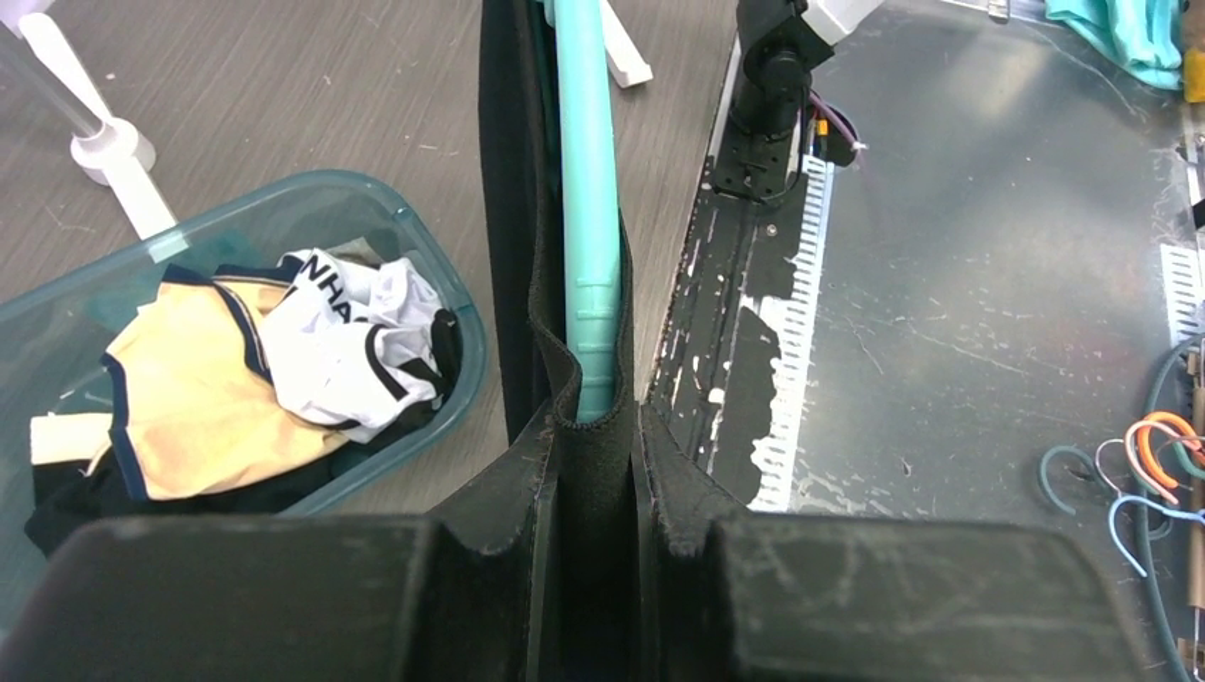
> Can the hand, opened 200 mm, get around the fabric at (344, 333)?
yep
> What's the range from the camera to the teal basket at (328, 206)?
501 mm
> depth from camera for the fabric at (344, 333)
431 mm
